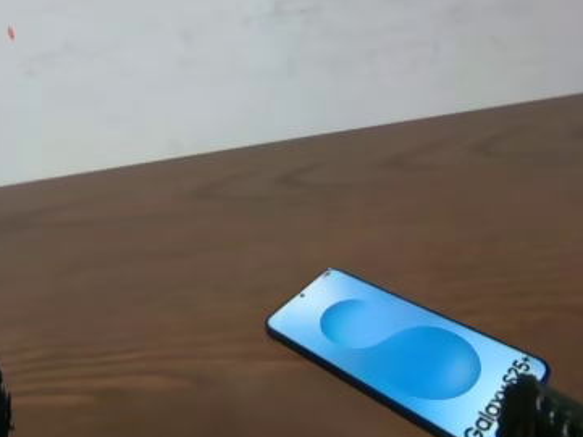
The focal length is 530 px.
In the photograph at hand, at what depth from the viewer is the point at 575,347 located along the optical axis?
1.039 ft

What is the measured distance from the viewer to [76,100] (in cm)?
55.9

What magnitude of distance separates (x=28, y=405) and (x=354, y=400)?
0.199 meters

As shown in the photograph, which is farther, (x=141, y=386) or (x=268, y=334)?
(x=268, y=334)

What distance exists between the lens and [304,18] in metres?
0.555

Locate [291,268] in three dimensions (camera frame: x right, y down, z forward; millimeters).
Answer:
(-1, 39, 408)

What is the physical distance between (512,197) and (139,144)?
0.394 m

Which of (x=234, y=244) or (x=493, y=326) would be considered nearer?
(x=493, y=326)

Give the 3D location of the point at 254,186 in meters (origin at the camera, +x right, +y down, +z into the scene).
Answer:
(-0.039, -0.033, 0.532)

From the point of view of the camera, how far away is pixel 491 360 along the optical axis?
0.992 feet

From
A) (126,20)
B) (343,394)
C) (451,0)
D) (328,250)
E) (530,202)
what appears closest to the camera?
(343,394)

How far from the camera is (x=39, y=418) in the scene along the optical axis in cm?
30.2

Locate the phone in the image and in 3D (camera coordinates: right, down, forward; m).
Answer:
(411, 360), at (0.068, 0.082, 0.308)

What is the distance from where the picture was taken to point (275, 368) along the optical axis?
0.323m

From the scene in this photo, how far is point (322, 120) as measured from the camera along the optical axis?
61.6cm

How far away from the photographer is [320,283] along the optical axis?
0.374 m

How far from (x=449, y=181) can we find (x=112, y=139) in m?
0.366

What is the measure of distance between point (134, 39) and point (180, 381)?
0.373 meters
